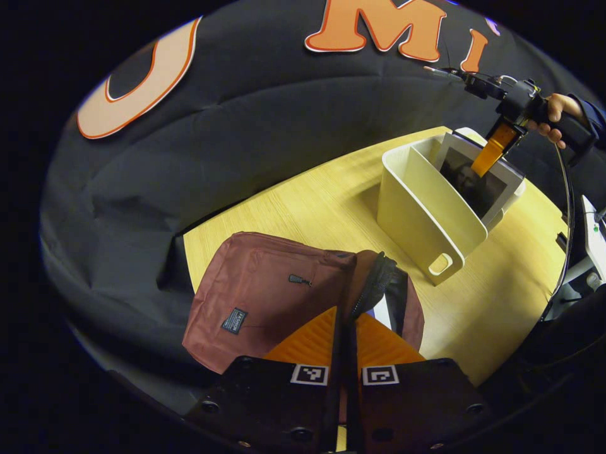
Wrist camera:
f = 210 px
(1) Taking 80 centimetres as the threshold, is the wooden table at (x=317, y=208) beyond it from the camera? Answer yes or no.
Solution: No.
(2) Taking 20 centimetres as the threshold, is the spot at (x=355, y=196) beyond it from the camera? Answer yes or no.
Solution: Yes.
(3) Taking 14 centimetres as the threshold, is the bookshelf at (x=420, y=212) beyond it from the camera? Answer yes or no.
Solution: Yes.
(4) Taking 40 centimetres as the threshold, is the maroon schoolbag at (x=259, y=296) beyond it from the camera? Answer yes or no.
Solution: No.
(5) Taking 12 centimetres as the threshold, is the spot at (x=213, y=103) beyond it from the camera? Answer yes or no.
Solution: Yes.
(6) Taking 20 centimetres as the threshold, is the spot at (x=424, y=343) beyond it from the camera? Answer yes or no.
Solution: Yes.
